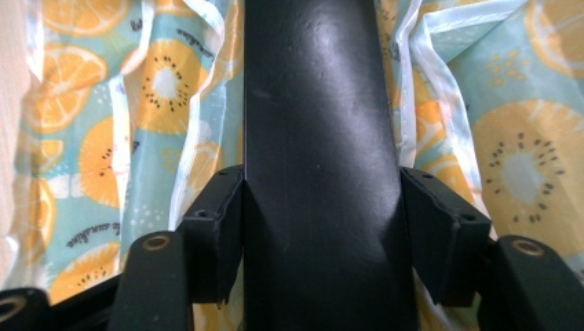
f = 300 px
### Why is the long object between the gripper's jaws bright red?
It isn't red; the long object between the jaws is black.

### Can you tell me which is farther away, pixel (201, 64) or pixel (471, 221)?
pixel (201, 64)

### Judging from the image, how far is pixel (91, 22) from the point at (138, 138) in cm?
7.9

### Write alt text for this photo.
A gripper's jaws on either side of a dark, smooth object above fruit-print material.

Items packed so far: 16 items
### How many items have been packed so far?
So far, 16 items have been packed.

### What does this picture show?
A long, smooth black object sits between the black jaws of a gripper, with fruit-patterned material with white edging beneath it.

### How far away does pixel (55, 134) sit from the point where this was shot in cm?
14.4

